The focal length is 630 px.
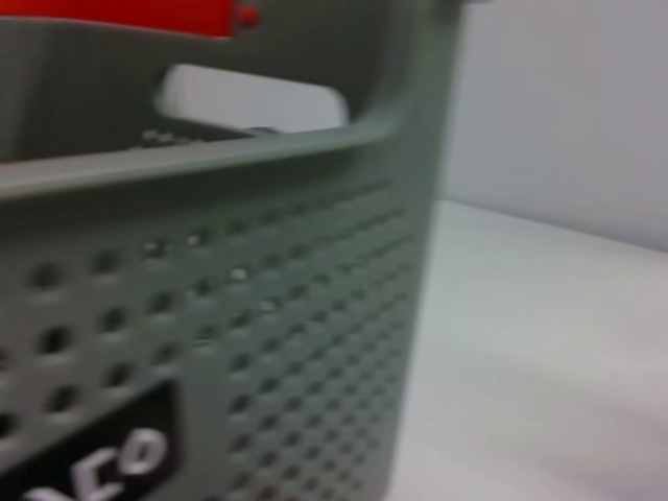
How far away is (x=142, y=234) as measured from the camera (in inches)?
4.15

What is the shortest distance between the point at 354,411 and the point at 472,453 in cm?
12.4

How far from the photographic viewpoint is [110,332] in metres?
0.105

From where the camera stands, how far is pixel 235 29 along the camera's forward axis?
0.286m

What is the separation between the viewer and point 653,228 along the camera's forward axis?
65.5 cm

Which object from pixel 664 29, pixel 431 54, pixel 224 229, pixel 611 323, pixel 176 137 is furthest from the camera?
pixel 664 29

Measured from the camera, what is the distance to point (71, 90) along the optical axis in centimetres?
33.3

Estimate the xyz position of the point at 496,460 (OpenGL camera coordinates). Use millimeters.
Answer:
(78, -95, -295)

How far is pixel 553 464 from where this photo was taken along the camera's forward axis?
296 mm

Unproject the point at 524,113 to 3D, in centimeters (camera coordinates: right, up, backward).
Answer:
(21.3, 15.3, -69.2)

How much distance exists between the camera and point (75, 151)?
34.1cm

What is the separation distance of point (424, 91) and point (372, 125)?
38mm

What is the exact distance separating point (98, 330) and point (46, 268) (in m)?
0.015

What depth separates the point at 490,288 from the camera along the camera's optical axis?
0.500 m

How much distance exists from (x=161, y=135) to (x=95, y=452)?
236 millimetres

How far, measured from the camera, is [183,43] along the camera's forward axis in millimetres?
302

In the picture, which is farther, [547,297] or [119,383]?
[547,297]

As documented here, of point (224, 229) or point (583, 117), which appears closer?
point (224, 229)

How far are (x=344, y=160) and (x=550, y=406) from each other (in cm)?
24.5

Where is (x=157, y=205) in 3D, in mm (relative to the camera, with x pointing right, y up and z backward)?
(-28, 8, -106)

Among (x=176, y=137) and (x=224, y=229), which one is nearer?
(x=224, y=229)

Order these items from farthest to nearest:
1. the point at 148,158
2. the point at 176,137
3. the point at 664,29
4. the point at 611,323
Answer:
the point at 664,29, the point at 611,323, the point at 176,137, the point at 148,158

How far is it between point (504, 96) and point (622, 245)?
7.92 inches
